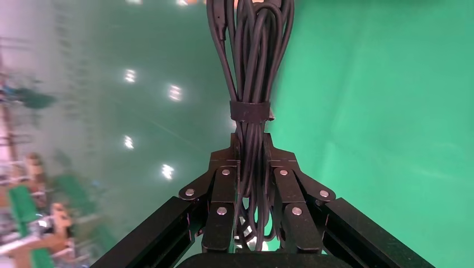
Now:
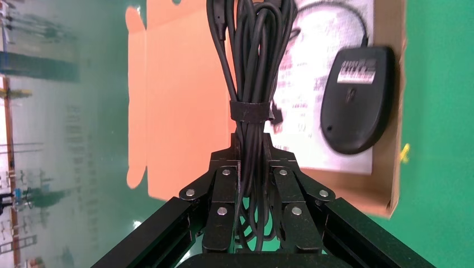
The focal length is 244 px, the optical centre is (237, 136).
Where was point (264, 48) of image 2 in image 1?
moved
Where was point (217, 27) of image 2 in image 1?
moved
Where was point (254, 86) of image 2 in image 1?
moved
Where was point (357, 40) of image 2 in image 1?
out of view
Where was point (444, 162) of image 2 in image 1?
out of view
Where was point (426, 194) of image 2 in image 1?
out of view
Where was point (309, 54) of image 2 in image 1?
out of view
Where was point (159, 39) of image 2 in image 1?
out of view
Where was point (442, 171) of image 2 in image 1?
out of view
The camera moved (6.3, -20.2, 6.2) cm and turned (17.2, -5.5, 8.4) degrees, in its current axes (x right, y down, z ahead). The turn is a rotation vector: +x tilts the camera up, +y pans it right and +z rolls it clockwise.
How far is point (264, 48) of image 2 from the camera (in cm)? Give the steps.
Match in image 1: it moved, so can't triangulate
Depth by eye ≈ 12.8 cm
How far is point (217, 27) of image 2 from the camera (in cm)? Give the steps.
Match in image 1: it moved, so can't triangulate
Depth by eye ≈ 13.2 cm
